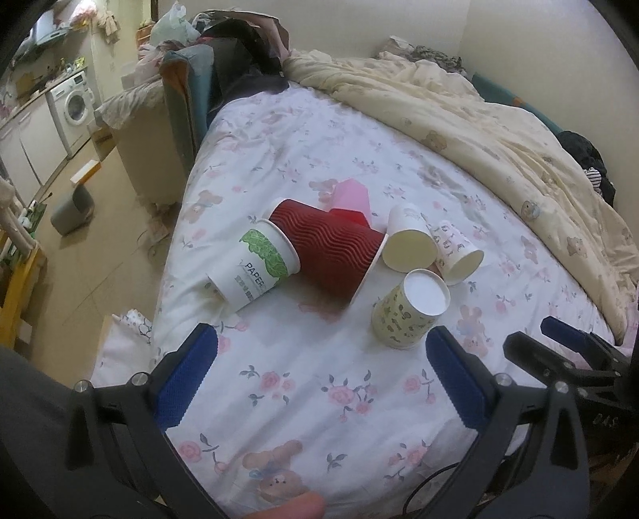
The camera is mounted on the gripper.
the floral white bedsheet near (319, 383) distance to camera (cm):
21
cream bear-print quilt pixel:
(479, 115)
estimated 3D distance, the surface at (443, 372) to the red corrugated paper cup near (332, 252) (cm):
17
